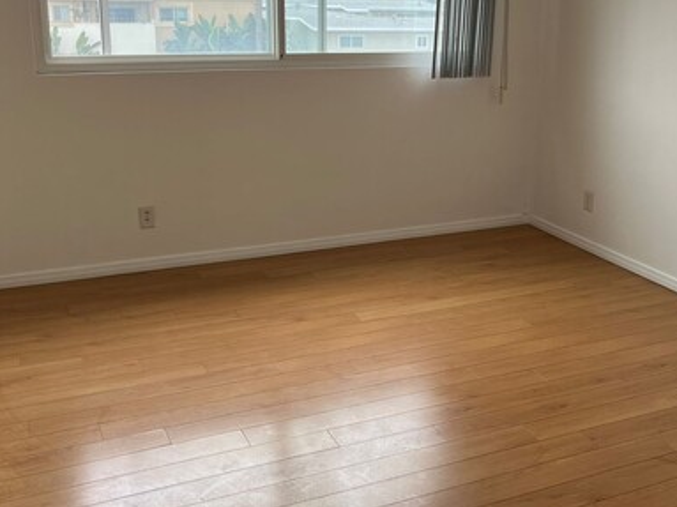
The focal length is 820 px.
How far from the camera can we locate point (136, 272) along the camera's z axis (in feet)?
14.5

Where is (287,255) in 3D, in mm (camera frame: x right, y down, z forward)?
(-284, 6, 4701)

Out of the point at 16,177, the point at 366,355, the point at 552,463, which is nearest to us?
the point at 552,463

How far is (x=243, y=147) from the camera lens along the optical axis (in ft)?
14.6

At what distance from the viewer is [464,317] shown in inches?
151

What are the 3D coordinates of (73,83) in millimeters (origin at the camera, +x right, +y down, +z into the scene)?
(-1273, -824, 4062)

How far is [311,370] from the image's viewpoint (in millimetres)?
3322

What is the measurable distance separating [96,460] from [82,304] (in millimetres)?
1424

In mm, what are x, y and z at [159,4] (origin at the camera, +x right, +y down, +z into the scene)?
(-882, -1241, 4115)

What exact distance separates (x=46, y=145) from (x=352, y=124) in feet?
5.22

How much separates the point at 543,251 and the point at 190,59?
2.26 meters

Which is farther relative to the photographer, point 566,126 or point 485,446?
point 566,126

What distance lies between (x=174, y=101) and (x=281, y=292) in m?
1.12

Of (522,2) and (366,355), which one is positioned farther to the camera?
(522,2)

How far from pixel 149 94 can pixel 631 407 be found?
8.96ft

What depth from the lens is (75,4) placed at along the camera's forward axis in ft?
13.1

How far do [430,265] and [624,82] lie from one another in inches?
57.5

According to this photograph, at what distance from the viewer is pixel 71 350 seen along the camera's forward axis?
3.54 metres

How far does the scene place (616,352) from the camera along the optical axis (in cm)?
344

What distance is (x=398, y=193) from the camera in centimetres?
487

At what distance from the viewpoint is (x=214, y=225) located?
14.9ft

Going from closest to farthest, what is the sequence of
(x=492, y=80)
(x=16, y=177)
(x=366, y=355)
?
(x=366, y=355), (x=16, y=177), (x=492, y=80)
